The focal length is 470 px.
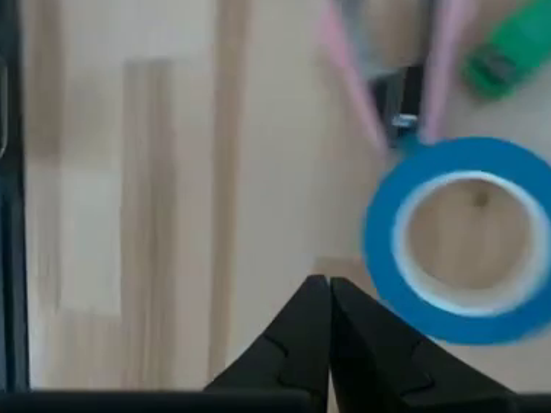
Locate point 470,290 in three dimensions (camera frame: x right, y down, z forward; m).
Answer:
(0.066, 0.028, 0.158)

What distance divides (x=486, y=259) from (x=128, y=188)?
5.63 inches

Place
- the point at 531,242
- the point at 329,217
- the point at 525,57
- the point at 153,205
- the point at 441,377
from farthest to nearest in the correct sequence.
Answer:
1. the point at 153,205
2. the point at 329,217
3. the point at 531,242
4. the point at 525,57
5. the point at 441,377

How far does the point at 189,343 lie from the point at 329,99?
114 millimetres

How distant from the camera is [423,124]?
0.148 metres

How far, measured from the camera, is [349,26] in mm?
154

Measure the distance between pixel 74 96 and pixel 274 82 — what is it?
0.093 m

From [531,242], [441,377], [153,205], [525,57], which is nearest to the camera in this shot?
[441,377]

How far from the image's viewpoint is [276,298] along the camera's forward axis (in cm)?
18.3

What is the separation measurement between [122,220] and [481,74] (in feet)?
0.492

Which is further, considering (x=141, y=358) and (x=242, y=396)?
(x=141, y=358)

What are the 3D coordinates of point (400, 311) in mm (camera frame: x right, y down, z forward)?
(38, 32, 142)

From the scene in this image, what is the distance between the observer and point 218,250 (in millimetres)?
190

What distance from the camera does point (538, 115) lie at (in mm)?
146

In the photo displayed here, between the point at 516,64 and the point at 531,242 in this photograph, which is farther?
the point at 531,242

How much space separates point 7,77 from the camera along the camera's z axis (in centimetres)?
21.0

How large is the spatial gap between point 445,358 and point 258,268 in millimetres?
123

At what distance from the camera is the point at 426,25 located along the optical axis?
0.454ft

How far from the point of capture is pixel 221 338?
0.193m

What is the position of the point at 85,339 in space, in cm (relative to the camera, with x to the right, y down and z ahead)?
(-8.8, 6.1, 21.8)

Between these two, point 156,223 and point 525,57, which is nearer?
point 525,57

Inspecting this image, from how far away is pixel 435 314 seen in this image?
13.8 centimetres

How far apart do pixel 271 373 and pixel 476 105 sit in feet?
0.408
